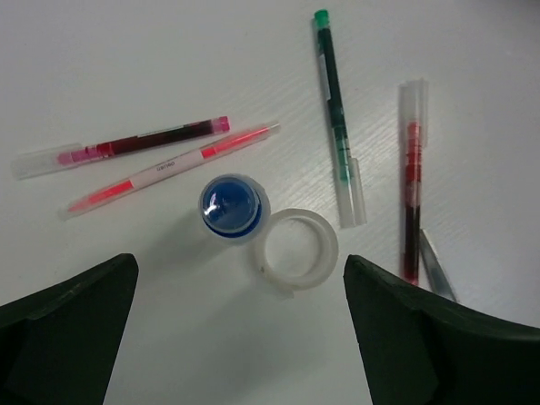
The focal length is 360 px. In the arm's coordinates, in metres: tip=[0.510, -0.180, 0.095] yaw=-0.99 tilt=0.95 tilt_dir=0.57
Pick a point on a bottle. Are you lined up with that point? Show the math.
Bottle: pixel (230, 205)
Spot straight below the gripper: (242, 255)
Error right in the picture ≈ -0.002 m
Error up in the picture ≈ 0.021 m
Picture right, in the arm's axes = (cos(yaw), sin(yaw)) = (cos(-0.99), sin(-0.99)) = (0.549, -0.836)
Picture up, in the arm's axes = (-sin(yaw), cos(yaw)) = (0.836, 0.549)
Move = error right × picture right + error up × picture up = -0.002 × (0.549, -0.836) + 0.021 × (0.836, 0.549) = (0.016, 0.013) m
New position = tip + move = (0.510, -0.180) + (0.016, 0.013) = (0.526, -0.167) m
Distance to move = √(0.016² + 0.013²) = 0.021 m
Lined up (within 0.02 m)? 0.021 ≥ 0.02, so no
